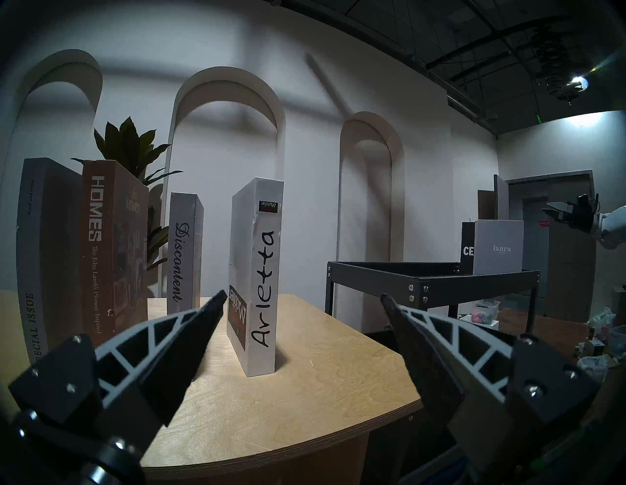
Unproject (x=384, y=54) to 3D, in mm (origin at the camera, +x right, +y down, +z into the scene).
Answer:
(817, -1963, 2243)

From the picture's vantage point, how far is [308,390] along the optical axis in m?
0.287

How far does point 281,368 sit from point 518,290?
720mm

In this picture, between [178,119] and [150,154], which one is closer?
[150,154]

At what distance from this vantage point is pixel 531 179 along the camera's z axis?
10.398 ft

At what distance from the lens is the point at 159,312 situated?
1.750ft

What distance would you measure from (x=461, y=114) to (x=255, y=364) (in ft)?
14.030

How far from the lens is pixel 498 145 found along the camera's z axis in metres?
3.633

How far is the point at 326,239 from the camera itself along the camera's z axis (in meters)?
1.926

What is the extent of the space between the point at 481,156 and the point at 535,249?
2.803 m

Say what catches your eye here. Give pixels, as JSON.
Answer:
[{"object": "grey book", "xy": [38, 257]}]

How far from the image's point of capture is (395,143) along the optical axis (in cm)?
237.5

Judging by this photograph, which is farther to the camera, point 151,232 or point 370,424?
point 151,232

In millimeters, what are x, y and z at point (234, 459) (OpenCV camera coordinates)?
(-62, 188, 172)

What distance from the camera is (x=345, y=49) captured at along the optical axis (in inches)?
79.69

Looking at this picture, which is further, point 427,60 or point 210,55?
point 427,60

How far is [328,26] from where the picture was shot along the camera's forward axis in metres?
1.941

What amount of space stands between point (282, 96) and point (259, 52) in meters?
0.394
